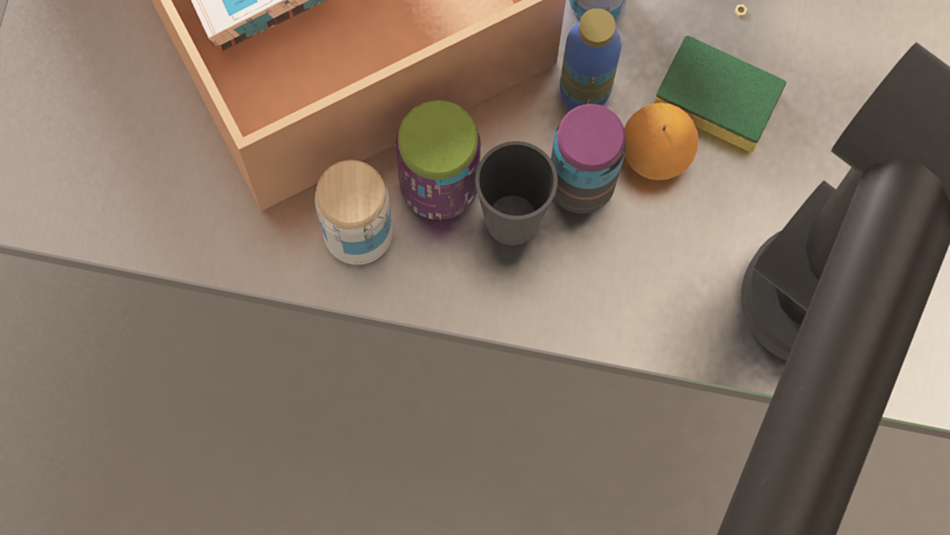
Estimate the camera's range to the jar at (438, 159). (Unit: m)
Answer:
1.48 m.
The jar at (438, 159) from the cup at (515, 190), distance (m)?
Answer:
0.13 m.
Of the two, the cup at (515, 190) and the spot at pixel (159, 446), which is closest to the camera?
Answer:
The cup at (515, 190).
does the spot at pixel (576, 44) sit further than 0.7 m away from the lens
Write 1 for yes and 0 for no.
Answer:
1
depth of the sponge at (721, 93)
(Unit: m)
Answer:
1.60 m.
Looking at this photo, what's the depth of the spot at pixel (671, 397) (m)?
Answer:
2.39 m.
